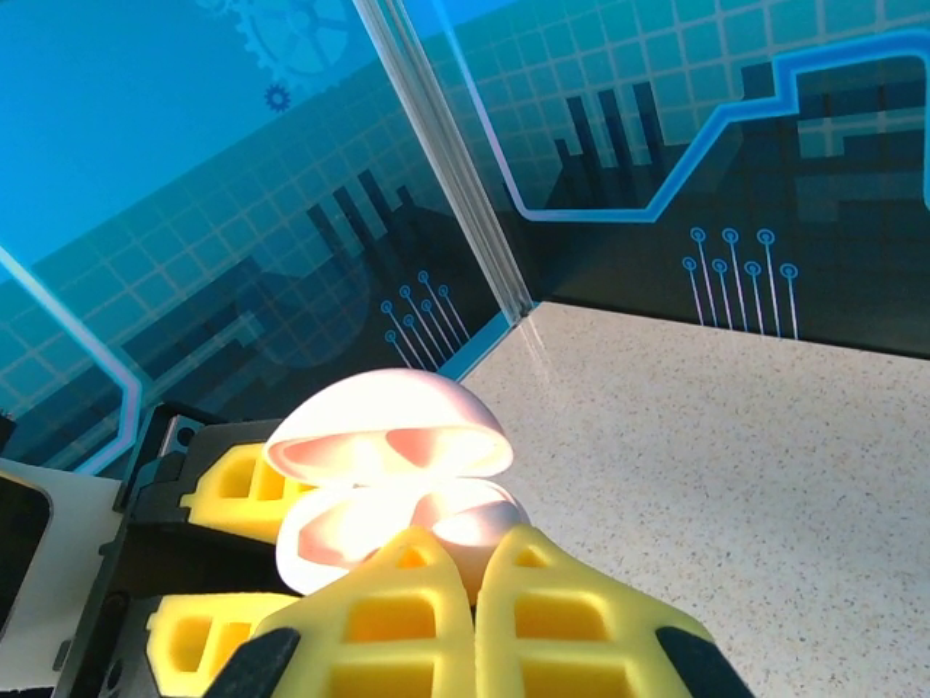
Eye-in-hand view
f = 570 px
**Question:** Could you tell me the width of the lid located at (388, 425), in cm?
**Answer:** 2.2cm

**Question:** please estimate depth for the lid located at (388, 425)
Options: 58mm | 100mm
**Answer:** 100mm

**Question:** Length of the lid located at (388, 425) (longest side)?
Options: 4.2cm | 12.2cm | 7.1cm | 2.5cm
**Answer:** 4.2cm

